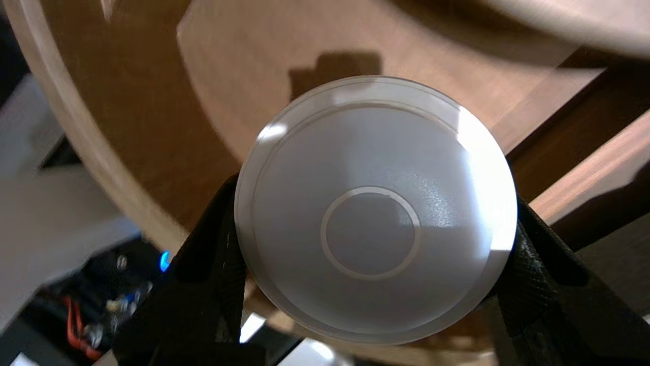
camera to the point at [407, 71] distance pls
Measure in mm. around 222 mm
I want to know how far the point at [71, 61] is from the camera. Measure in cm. around 17.4 cm
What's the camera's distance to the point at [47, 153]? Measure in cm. around 28.6 cm
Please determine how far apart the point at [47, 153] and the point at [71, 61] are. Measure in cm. around 16.1 cm
